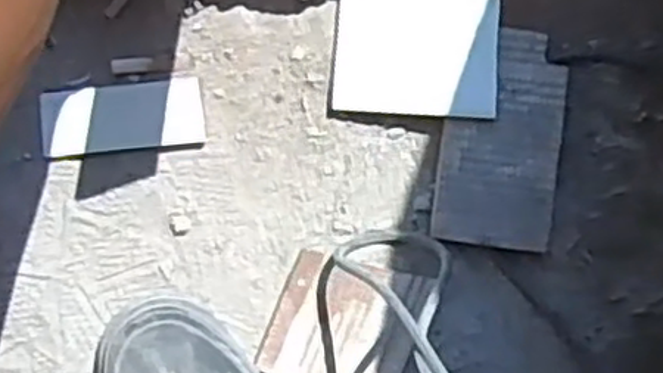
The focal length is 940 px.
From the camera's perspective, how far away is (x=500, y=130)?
24.18 inches

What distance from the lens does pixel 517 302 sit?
2.072 feet

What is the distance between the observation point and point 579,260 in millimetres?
637

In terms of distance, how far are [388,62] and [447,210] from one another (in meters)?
0.104

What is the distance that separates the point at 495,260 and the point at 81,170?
0.925ft

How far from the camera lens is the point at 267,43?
62.7cm

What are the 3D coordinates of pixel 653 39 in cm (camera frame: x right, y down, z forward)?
(21.6, -9.9, 64.3)

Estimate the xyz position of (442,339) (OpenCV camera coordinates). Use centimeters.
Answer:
(7.2, 10.0, 62.3)

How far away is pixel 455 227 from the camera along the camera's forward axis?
2.032ft

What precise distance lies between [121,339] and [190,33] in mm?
207

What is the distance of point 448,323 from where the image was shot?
24.61 inches

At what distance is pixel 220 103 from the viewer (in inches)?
24.63

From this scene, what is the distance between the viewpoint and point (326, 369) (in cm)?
62.3

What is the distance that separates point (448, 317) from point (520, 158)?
114 millimetres

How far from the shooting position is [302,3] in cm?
62.3

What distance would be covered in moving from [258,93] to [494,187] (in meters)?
0.167

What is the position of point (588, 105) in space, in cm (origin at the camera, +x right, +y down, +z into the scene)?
(16.9, -5.4, 62.9)

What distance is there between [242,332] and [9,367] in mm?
164
